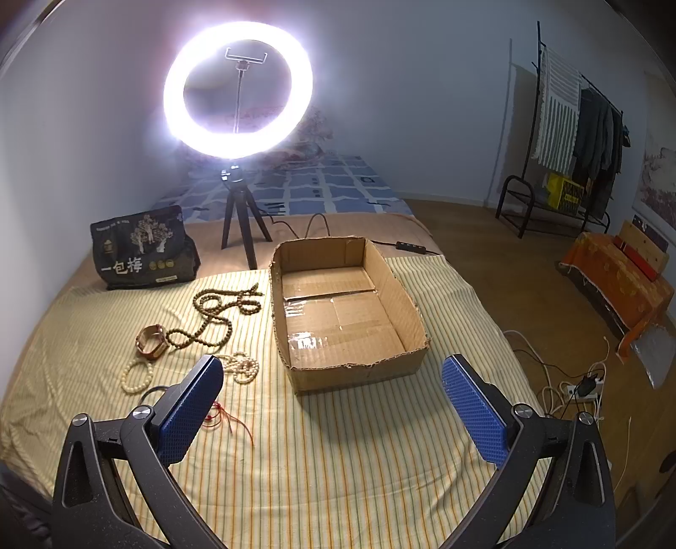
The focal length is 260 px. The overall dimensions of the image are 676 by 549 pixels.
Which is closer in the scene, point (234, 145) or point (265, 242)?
point (234, 145)

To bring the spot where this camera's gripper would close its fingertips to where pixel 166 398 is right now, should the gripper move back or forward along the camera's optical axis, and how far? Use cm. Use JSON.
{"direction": "back", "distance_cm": 6.0}

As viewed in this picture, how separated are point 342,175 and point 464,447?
1.12 meters

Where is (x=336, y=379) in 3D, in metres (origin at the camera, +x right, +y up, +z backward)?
(0.004, -0.106, -0.266)

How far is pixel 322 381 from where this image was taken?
266 millimetres

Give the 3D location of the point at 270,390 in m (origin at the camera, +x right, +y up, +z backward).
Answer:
(-0.076, -0.133, -0.290)

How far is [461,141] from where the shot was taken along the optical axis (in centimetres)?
155.5

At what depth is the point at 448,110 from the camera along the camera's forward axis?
1408mm

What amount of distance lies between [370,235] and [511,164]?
75.95 inches

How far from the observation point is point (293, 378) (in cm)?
25.3

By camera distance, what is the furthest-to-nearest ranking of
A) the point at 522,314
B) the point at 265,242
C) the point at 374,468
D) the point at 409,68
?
the point at 409,68, the point at 522,314, the point at 265,242, the point at 374,468

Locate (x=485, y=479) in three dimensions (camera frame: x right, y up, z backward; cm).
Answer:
(17.1, -22.4, -18.9)

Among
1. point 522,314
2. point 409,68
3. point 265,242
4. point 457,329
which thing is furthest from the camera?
point 409,68

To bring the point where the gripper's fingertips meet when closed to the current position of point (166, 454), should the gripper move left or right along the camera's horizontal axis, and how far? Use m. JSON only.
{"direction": "left", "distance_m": 0.051}

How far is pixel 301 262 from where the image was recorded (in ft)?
1.53

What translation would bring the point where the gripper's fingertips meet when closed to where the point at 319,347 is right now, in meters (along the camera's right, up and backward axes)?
(-0.019, -0.053, -0.209)

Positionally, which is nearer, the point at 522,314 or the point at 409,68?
the point at 522,314

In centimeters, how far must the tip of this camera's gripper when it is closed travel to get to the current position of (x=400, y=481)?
19.8

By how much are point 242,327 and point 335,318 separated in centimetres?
14.0

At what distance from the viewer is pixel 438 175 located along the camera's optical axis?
5.693 feet

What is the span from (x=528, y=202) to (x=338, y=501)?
6.400 feet

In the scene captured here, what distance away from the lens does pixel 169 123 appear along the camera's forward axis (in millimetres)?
318

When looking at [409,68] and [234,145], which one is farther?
[409,68]

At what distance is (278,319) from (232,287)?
163 millimetres

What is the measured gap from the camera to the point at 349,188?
3.182 feet

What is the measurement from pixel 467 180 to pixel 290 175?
1443mm

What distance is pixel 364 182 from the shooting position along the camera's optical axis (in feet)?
3.44
